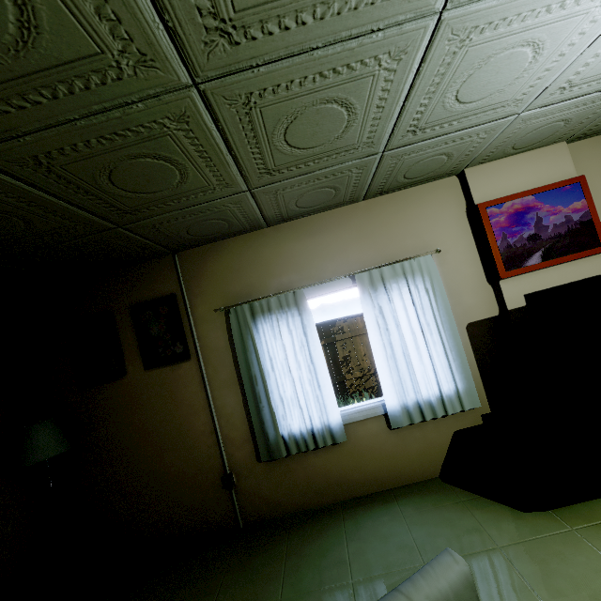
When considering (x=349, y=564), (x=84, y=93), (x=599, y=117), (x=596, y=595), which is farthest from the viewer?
(x=599, y=117)

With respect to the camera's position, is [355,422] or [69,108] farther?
[355,422]

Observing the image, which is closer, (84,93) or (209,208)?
(84,93)

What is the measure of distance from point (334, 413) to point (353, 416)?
7.7 inches

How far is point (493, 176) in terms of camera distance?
2.91m

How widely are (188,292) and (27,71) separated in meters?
2.24

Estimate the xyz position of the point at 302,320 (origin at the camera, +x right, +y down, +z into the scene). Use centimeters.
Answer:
(2, 20, 297)

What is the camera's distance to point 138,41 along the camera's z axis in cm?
98

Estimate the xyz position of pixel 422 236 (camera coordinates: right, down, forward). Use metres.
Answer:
(1.22, -0.65, 3.02)

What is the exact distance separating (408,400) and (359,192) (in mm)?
2030

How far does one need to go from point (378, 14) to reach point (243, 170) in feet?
3.46

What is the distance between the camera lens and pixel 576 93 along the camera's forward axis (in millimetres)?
2055

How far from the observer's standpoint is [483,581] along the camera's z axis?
5.91 feet

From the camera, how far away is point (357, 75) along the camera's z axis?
137 centimetres

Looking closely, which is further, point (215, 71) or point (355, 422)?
point (355, 422)

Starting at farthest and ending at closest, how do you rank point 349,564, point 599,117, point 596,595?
point 599,117 > point 349,564 > point 596,595

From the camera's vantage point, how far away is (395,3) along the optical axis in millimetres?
1079

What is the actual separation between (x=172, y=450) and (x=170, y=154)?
2762 millimetres

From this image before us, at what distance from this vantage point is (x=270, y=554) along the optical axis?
2471 mm

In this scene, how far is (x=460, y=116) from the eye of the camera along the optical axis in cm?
196

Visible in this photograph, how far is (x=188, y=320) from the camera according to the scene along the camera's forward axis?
3.09 m

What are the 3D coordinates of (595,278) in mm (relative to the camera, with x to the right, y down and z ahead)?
(2273, -170, 2312)

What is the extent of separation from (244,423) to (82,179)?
2422 millimetres
